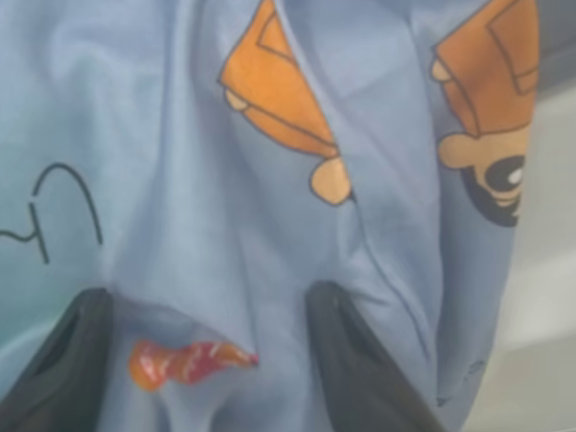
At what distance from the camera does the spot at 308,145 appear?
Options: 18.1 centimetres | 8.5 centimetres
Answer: 8.5 centimetres
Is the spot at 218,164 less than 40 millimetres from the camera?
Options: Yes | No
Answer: No
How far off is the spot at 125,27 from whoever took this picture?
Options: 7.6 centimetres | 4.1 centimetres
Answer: 7.6 centimetres
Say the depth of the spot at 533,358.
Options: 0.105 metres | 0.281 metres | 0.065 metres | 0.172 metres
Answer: 0.172 metres
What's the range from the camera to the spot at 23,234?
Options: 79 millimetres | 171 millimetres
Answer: 79 millimetres
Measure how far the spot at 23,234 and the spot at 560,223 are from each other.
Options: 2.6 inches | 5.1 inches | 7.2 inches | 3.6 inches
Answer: 5.1 inches
